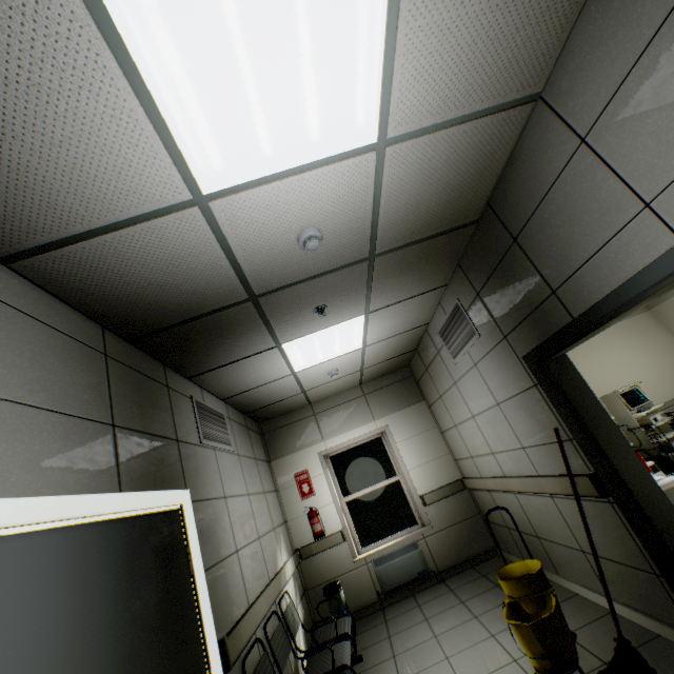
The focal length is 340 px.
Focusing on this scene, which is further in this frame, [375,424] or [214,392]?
[375,424]

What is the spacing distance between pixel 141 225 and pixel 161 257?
0.25 meters

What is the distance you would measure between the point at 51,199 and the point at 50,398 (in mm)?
924

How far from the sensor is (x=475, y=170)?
7.47ft

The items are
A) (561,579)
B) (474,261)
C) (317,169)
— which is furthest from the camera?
(561,579)

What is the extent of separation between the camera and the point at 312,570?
5289 millimetres

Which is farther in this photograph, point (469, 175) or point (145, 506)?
point (469, 175)

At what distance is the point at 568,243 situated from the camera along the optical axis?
6.93 ft

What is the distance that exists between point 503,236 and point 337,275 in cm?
134

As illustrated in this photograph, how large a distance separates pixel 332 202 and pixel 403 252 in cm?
99

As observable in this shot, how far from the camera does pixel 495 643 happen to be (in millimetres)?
3184

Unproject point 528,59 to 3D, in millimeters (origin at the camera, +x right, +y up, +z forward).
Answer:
(962, 1396, 1695)

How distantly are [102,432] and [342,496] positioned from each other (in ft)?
15.5

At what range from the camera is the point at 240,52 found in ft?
4.07

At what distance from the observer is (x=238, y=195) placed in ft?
5.82

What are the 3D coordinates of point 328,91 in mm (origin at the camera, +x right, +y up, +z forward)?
(-39, 1077, 1476)

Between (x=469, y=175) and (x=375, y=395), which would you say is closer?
(x=469, y=175)

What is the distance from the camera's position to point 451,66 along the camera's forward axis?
1.58 meters

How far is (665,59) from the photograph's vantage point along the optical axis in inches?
53.9

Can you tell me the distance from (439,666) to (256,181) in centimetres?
442

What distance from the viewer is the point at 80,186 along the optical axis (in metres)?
1.45

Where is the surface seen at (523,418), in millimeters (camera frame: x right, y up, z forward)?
(1823, -796, 3287)

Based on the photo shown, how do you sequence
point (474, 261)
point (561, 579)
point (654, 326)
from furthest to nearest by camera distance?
point (654, 326), point (561, 579), point (474, 261)
